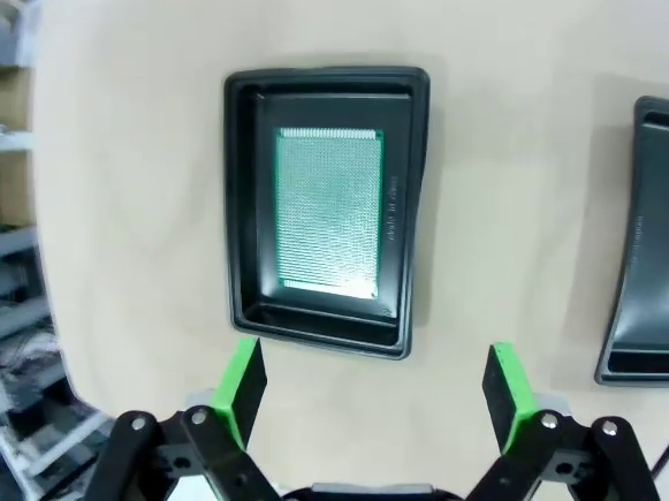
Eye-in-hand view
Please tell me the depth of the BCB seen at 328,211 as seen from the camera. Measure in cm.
29.2cm.
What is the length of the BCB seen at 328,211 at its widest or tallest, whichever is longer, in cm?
12.0cm.
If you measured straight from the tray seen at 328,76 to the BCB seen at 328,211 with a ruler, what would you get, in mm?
95mm.
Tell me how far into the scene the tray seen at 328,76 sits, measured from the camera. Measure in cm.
24.6cm.
